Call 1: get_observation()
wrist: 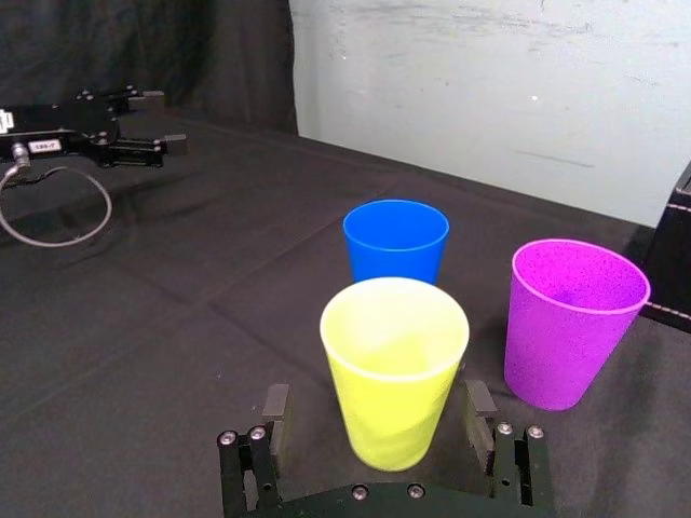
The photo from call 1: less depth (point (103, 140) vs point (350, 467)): Point (350, 467).
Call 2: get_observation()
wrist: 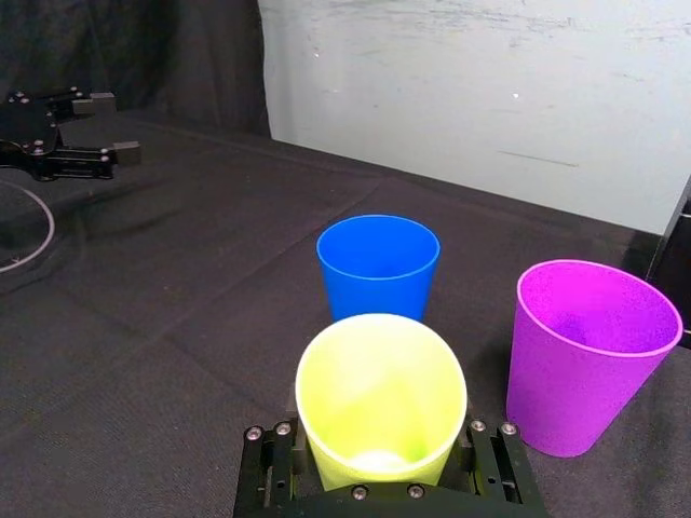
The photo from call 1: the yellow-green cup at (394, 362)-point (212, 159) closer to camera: The yellow-green cup at (394, 362).
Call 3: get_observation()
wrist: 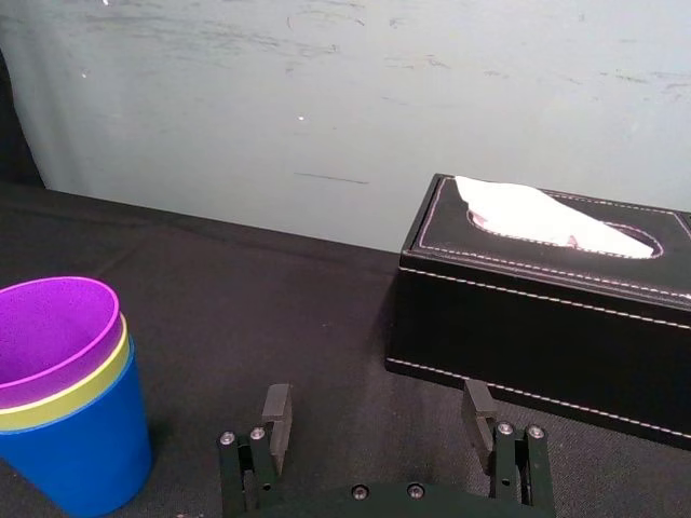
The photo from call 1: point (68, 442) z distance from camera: 9.0 in.
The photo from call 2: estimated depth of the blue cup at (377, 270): 10.6 in.
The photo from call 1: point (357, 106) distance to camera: 35.4 in.
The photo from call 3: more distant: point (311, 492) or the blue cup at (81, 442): Point (311, 492).
